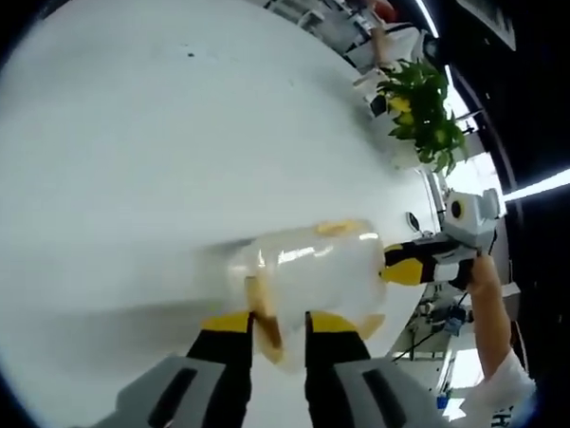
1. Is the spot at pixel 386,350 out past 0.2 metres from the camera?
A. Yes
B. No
A
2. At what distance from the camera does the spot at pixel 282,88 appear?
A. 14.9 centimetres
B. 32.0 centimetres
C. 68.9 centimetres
B
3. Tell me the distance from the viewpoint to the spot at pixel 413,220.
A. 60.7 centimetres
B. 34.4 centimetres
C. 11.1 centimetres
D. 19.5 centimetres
A
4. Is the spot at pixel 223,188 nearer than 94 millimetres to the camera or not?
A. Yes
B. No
B
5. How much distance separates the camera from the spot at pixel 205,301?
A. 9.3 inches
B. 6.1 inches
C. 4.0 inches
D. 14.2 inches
B
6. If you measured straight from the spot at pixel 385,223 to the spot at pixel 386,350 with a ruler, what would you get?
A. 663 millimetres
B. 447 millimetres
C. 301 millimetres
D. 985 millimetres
C
